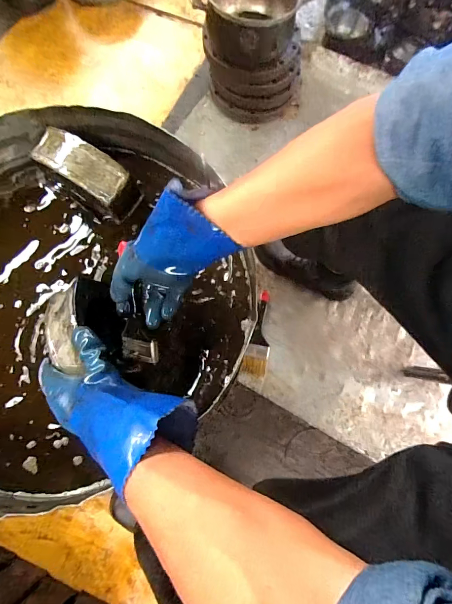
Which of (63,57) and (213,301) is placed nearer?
(213,301)

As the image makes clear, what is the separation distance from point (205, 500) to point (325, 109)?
119.2 cm

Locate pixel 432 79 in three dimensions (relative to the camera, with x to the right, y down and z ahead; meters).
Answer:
(0.144, -0.155, 0.232)

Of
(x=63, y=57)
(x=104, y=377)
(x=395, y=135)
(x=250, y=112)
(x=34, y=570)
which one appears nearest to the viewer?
(x=395, y=135)

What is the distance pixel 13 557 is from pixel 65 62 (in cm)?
146.2

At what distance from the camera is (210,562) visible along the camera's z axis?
0.212m

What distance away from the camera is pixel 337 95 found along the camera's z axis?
1080 millimetres

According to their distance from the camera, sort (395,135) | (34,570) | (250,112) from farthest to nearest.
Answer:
(250,112) > (34,570) > (395,135)

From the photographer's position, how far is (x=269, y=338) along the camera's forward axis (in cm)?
80.4

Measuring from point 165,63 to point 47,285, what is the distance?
102.1 cm

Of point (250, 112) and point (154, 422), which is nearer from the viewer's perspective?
point (154, 422)

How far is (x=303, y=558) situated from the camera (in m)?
0.203

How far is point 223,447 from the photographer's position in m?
0.756

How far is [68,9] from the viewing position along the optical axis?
4.197ft

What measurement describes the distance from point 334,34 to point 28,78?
1.072m

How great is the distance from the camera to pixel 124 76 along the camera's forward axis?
3.690 ft

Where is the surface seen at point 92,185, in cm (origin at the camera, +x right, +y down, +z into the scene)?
(-20.2, -17.6, 50.2)

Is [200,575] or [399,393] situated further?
[399,393]

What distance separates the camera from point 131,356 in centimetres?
48.4

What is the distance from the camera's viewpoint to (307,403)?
2.527 feet

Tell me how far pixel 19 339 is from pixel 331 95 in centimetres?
113.3

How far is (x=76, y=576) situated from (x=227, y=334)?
662mm

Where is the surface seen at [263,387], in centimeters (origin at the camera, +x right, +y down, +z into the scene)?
(8.8, 19.9, 77.8)
